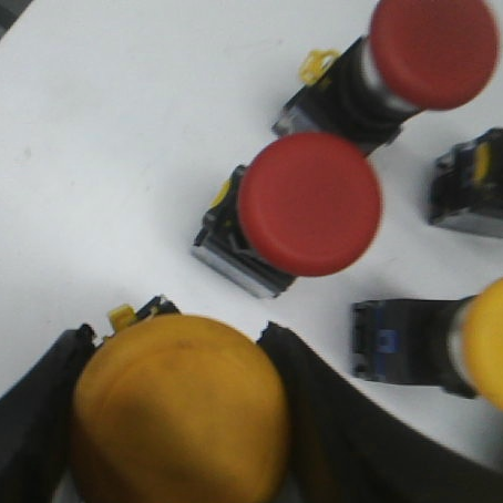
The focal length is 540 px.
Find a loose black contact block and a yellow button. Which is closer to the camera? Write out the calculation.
Loose black contact block: at (478, 183), depth ≈ 19.2 cm
Yellow button: at (178, 425), depth ≈ 9.1 cm
Depths: 9.1 < 19.2
Closer to the camera: yellow button
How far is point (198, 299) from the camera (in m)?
0.210
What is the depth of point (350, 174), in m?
0.142
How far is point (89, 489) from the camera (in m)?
0.096
